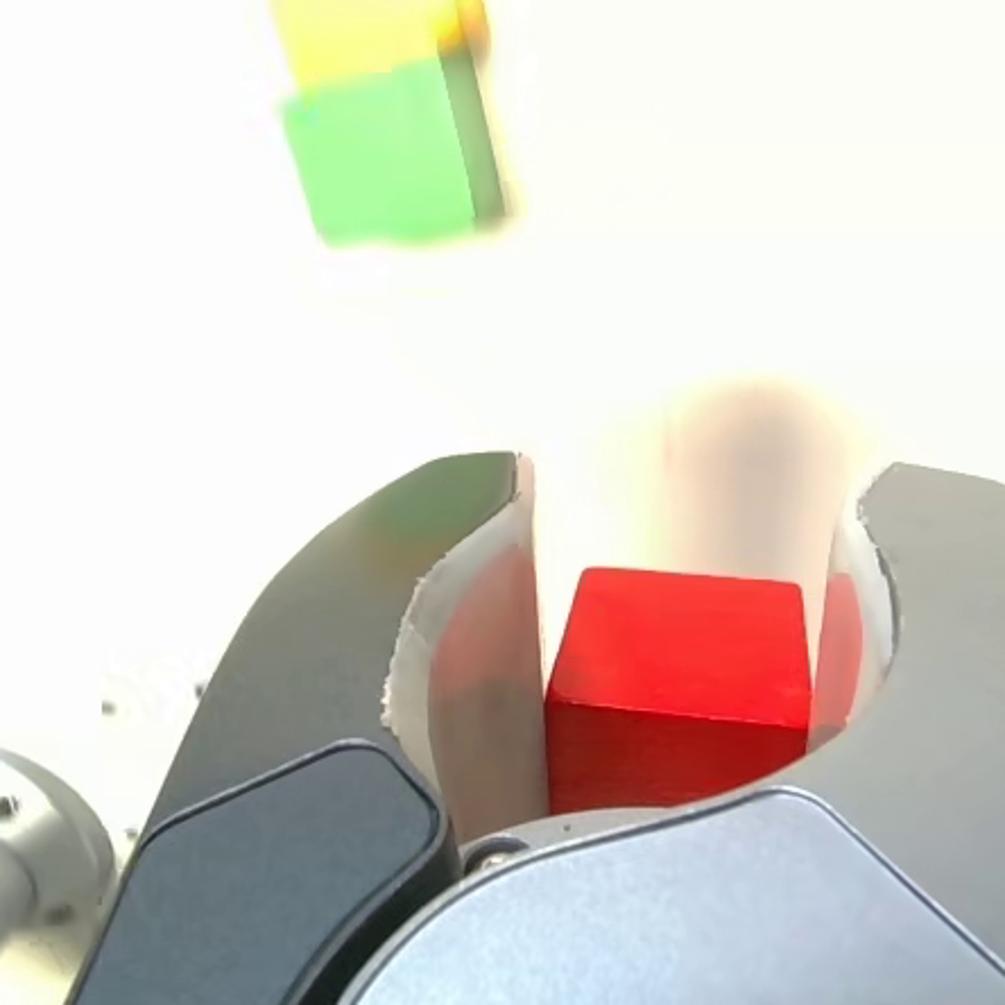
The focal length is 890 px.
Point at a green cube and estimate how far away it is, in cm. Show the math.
Location: (392, 145)
Edge pixels: (303, 182), (487, 134)
Size in pixels = sqrt((487 - 303)**2 + (182 - 134)**2) = 190 px
Real size ~ 4.7 cm
Depth = focal length * real size / size in pixels = 890 * 4.7 / 190 = 22.0 cm
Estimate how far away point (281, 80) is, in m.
0.233
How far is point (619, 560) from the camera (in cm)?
28.6
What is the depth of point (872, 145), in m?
0.221
